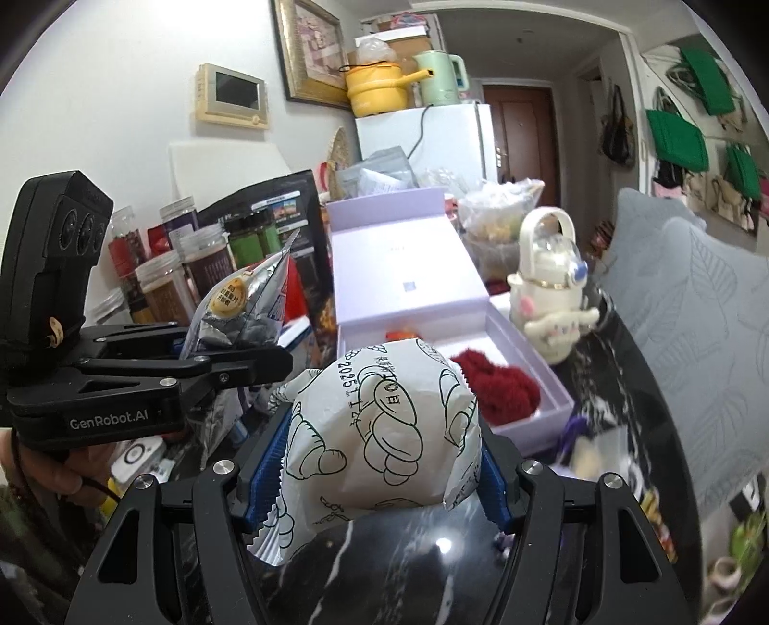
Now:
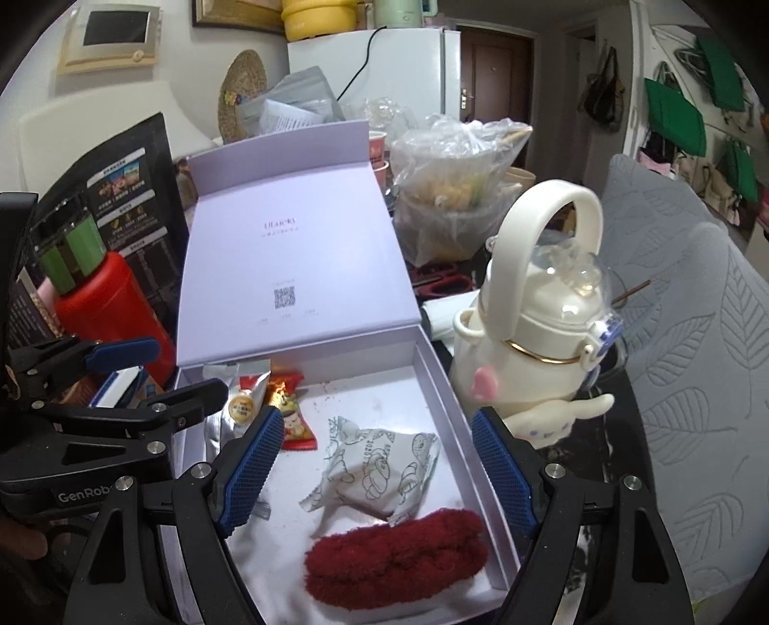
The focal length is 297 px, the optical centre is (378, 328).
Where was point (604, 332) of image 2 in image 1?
[575, 267]
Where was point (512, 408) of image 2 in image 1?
[542, 315]
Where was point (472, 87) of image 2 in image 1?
[504, 144]
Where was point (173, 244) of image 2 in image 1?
[317, 259]
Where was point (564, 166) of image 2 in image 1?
[594, 209]
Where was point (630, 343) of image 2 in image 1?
[636, 321]
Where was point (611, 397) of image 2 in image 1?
[596, 310]
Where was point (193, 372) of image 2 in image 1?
[349, 328]
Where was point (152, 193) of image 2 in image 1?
[306, 222]
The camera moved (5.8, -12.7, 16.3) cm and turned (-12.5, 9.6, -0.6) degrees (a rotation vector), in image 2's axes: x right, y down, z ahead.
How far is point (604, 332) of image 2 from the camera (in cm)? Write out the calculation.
Match in image 1: (575, 267)
Lens distortion: too large to triangulate
Estimated depth ≈ 11.9 cm
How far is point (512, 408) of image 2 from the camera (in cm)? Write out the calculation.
Match in image 1: (542, 315)
Lens distortion: too large to triangulate
Estimated depth ≈ 15.6 cm
